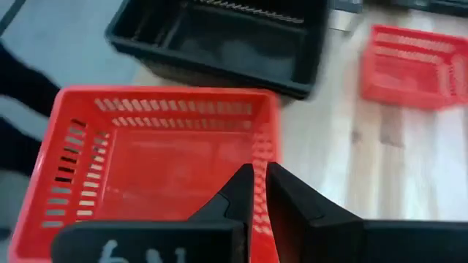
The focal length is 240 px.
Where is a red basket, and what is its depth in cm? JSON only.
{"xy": [414, 61], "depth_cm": 40.7}
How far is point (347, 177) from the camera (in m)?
0.342
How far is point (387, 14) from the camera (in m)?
0.441
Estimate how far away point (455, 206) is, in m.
0.329
